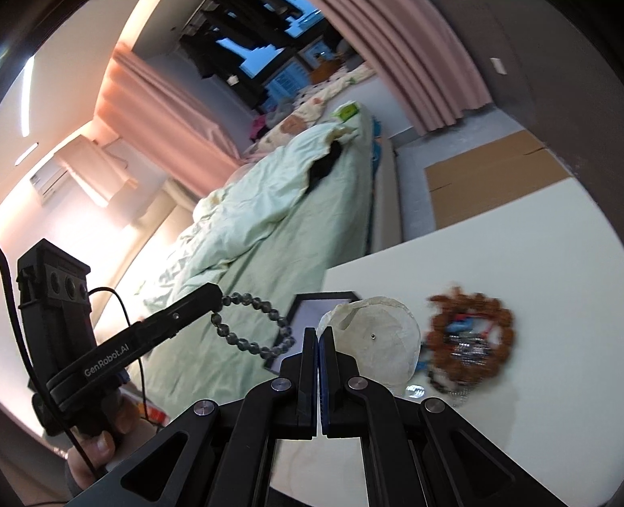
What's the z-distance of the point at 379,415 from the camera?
Maybe 0.058 meters.
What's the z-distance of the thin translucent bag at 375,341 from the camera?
Maybe 0.126 meters.
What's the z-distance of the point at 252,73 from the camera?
Maybe 2.184 meters.
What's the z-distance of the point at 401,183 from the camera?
Maybe 1.314 meters.
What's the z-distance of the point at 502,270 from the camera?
Maybe 0.212 meters.
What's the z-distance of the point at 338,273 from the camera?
Maybe 0.417 meters.
